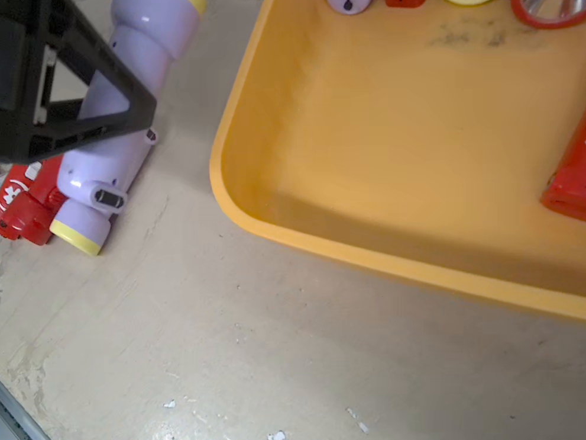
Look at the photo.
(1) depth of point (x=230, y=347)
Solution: 0.276 meters.
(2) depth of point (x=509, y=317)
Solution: 0.251 meters.
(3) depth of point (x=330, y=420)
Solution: 0.246 meters.
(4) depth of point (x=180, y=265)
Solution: 0.312 meters.
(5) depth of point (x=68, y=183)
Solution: 0.239 meters.
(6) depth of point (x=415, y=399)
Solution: 0.243 meters.
